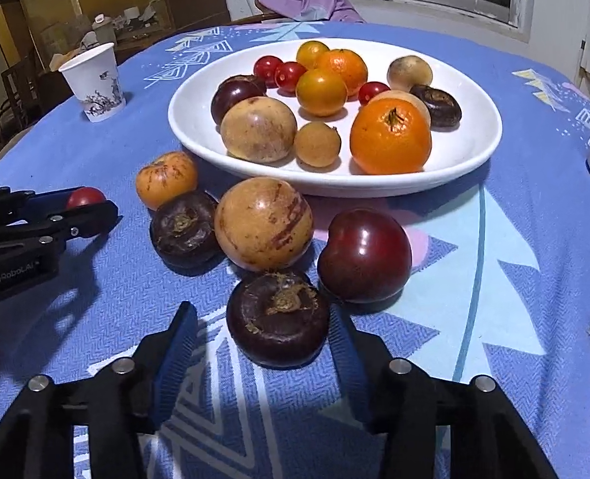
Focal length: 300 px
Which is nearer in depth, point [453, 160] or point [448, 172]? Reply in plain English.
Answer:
Going with point [448, 172].
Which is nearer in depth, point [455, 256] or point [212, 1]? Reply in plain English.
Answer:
Going with point [455, 256].
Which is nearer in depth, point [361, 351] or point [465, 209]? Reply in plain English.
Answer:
Going with point [361, 351].
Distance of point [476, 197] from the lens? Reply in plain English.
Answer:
Around 17.0 cm.
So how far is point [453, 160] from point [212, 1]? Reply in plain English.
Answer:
About 140.2 cm.
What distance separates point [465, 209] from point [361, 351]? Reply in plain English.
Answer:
Estimated: 12.8 cm.
